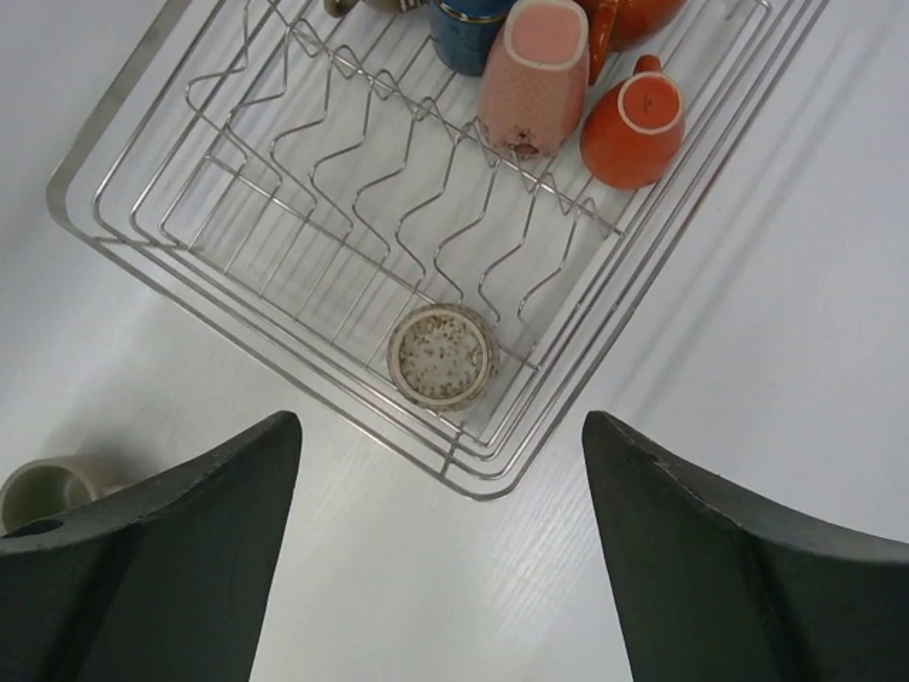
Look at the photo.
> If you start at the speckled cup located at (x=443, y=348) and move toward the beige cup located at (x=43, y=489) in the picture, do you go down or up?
down
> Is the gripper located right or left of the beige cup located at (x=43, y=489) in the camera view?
right
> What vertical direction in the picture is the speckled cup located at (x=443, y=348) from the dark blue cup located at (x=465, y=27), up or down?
down
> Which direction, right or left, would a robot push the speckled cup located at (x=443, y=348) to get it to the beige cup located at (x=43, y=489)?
left
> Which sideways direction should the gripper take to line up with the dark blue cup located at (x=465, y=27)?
right
